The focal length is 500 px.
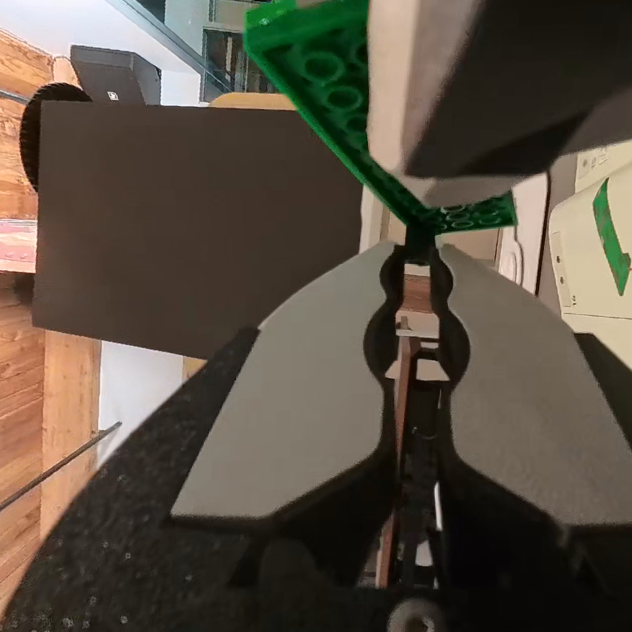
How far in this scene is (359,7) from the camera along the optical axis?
6.1 cm

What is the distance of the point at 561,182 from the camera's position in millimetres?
381

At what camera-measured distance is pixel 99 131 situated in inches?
25.38

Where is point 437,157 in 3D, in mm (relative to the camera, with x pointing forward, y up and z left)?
(41, 14, -11)

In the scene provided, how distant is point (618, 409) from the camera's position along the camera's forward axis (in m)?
0.072

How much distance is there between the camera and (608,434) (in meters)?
0.069

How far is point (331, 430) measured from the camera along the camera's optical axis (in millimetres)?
78

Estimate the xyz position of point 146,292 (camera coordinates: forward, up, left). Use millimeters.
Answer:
(642, 33, 184)

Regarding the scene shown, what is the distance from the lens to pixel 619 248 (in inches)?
9.41

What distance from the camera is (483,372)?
0.083 meters

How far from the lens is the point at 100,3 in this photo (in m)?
2.795

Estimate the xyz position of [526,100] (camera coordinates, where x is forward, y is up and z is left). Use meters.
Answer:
(0.032, 0.015, -0.015)
